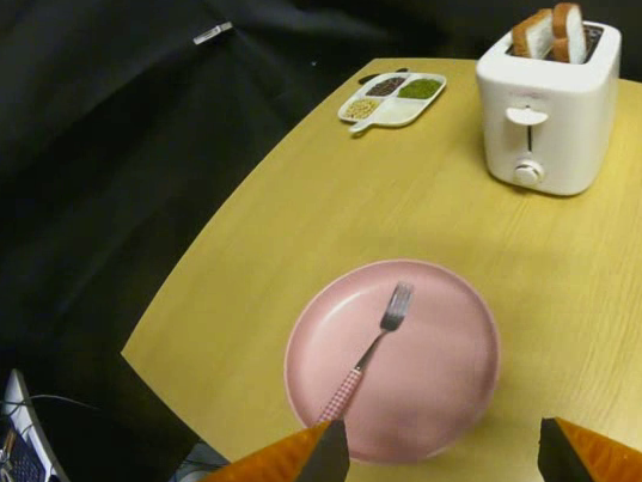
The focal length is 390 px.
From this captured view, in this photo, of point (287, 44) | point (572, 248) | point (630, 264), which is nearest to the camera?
point (630, 264)

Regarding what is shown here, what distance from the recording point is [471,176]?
0.452 m

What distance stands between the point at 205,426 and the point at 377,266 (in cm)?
28.2

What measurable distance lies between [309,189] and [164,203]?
1.756 ft

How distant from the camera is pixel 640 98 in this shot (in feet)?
1.403

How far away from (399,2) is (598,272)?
2.331 feet

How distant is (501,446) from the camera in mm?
246

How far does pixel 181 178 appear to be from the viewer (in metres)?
0.949

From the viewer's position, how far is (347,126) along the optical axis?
656 millimetres

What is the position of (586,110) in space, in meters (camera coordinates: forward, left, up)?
(0.270, -0.219, 0.142)

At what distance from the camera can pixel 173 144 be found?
90.0 cm

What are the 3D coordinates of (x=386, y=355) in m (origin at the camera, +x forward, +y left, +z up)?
(0.340, -0.056, -0.120)

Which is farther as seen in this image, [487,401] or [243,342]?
[243,342]

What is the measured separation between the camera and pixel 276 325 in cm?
42.6

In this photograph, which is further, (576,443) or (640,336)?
(640,336)

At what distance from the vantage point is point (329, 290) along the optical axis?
0.391 meters

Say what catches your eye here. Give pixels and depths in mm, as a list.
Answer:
- fork (374, 348): 349 mm
- pink plate (436, 388): 298 mm
- white toaster (546, 108): 287 mm
- divided snack dish (391, 98): 633 mm

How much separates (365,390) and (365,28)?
843 mm
